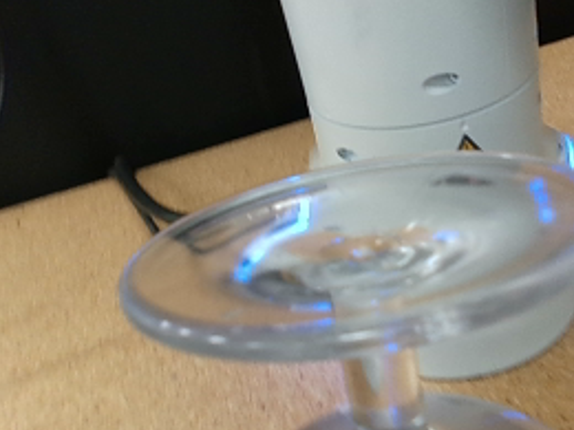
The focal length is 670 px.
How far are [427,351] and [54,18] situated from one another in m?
0.384

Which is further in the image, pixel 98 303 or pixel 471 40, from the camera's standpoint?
pixel 98 303

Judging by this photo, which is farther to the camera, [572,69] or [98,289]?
[572,69]

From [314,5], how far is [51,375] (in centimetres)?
27.5

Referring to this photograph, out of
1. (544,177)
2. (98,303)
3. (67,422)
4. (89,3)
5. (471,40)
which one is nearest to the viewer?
(471,40)

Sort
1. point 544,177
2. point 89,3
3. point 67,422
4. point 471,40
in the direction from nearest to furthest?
point 471,40 < point 544,177 < point 67,422 < point 89,3

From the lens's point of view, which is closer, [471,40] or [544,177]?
[471,40]

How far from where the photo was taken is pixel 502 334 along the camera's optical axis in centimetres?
33.2

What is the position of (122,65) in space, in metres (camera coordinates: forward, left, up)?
(0.559, 0.135, 0.123)

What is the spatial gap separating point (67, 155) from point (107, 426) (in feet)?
0.960

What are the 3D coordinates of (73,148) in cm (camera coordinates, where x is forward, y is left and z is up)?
(58.9, 18.3, 5.7)

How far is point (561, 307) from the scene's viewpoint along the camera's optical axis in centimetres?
34.4

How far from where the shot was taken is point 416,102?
27.3 centimetres

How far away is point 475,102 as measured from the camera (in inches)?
10.82

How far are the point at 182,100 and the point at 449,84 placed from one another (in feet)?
1.164

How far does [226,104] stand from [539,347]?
0.353 m

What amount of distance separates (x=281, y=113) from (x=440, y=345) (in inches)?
12.77

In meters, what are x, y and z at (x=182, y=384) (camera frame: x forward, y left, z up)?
(0.379, 0.058, -0.094)

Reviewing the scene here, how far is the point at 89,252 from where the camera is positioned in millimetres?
512

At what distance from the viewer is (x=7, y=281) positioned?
50.6 centimetres

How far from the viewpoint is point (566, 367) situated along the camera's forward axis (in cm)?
33.3

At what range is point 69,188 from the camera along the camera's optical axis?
1.987ft

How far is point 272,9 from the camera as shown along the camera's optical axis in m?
0.556
